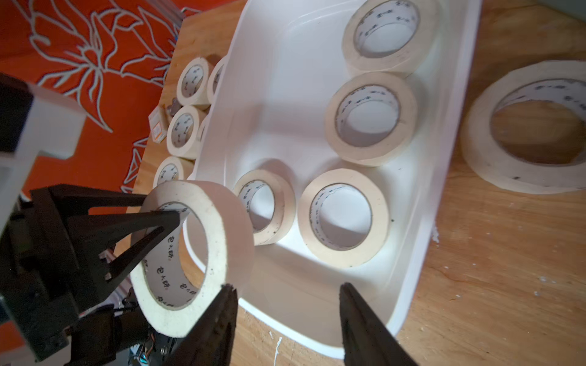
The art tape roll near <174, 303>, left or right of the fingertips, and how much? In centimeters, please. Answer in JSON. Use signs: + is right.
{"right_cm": -9.6}
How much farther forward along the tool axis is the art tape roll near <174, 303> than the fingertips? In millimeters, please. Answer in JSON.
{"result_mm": 48}
